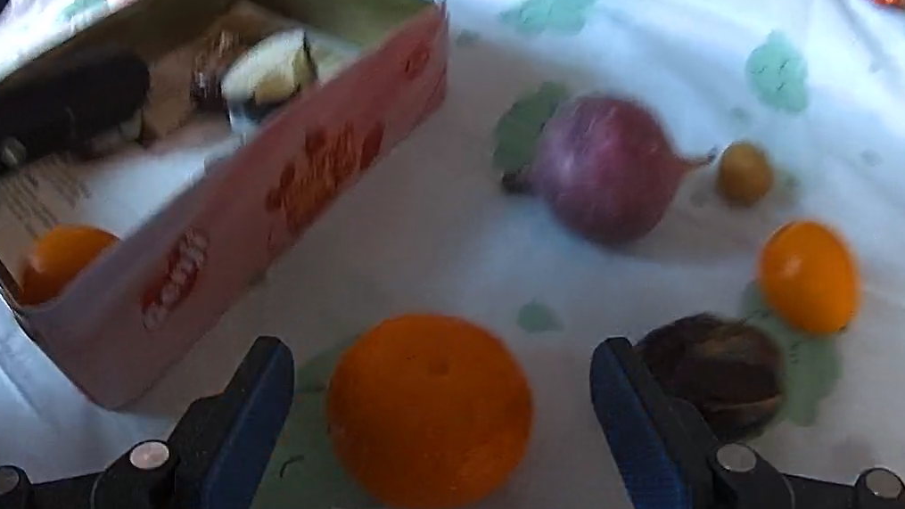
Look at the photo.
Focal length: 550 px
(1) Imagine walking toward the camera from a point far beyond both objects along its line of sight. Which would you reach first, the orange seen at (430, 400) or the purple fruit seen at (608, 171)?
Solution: The purple fruit
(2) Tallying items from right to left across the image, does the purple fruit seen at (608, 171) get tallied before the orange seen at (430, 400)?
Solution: Yes
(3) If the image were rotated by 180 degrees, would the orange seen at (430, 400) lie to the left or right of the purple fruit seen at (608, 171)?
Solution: Right
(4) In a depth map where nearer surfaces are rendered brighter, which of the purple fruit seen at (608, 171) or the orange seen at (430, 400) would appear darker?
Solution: The purple fruit
